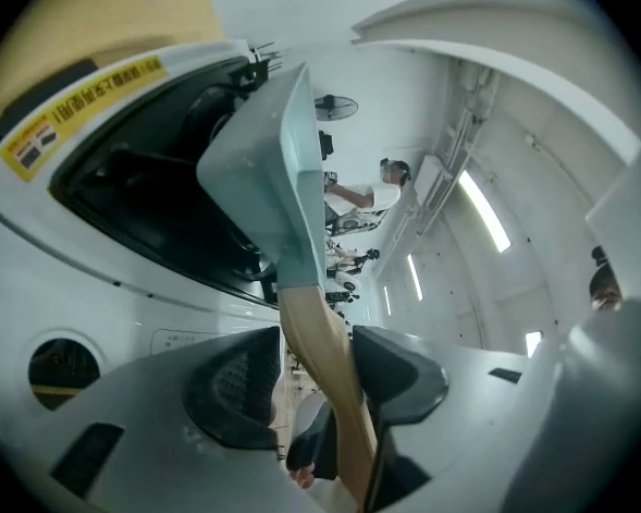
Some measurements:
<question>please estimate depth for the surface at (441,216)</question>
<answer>About 3.03 meters.</answer>
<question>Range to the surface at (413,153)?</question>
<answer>About 2.58 meters.</answer>
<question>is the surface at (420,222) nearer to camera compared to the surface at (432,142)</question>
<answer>No.</answer>
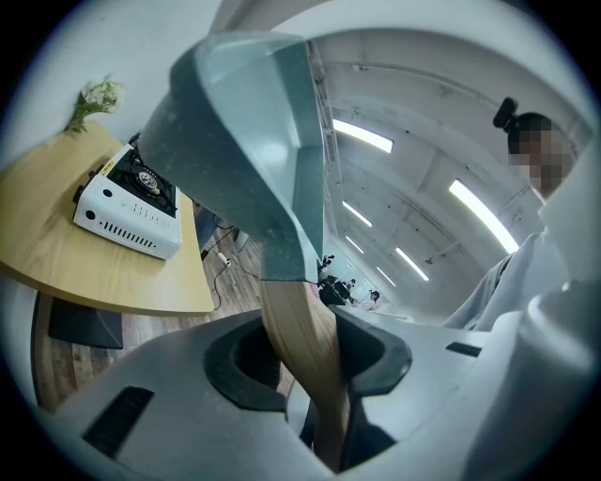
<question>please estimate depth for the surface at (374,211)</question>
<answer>About 4.33 meters.</answer>
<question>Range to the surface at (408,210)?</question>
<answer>About 3.01 meters.</answer>
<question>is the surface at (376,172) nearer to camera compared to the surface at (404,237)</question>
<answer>Yes.</answer>
